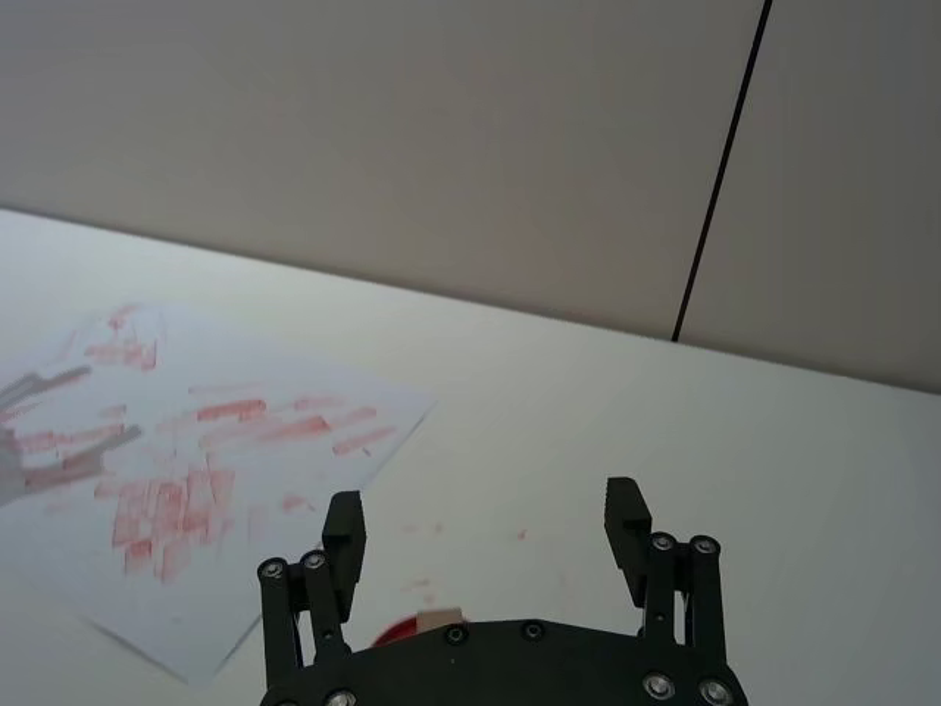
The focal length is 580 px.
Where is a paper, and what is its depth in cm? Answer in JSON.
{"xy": [178, 452], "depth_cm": 35.6}
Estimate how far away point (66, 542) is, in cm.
30.6
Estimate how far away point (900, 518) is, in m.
0.346
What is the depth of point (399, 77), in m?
0.447
